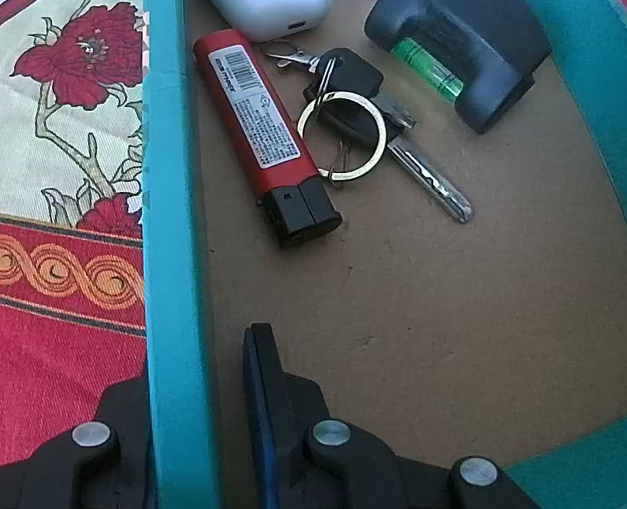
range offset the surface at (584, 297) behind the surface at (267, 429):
10.6 centimetres
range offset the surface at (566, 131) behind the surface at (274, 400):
12.7 centimetres
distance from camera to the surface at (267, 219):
16.8 centimetres
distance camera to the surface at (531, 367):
17.8 centimetres
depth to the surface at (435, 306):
17.6 centimetres
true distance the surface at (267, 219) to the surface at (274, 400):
8.6 centimetres
